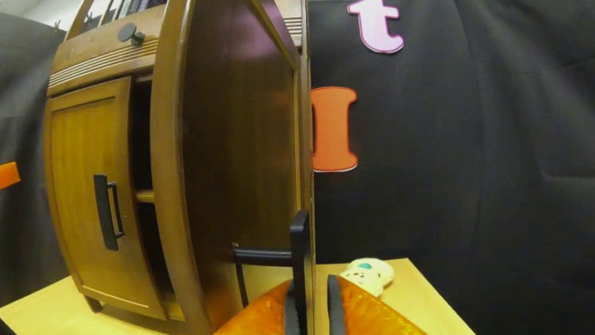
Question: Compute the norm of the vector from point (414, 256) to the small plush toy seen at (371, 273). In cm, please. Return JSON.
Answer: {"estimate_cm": 31.6}

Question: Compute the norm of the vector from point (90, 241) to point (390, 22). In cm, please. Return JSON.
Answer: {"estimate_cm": 114.8}

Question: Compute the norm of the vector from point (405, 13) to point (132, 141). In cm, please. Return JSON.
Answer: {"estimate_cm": 99.1}

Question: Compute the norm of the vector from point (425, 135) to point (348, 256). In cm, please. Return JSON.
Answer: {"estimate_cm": 56.0}

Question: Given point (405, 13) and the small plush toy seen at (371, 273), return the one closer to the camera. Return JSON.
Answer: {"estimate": "small plush toy seen at (371, 273)"}

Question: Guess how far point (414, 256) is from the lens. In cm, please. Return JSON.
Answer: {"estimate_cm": 86.3}

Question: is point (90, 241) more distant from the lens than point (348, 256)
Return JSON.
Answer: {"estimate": false}

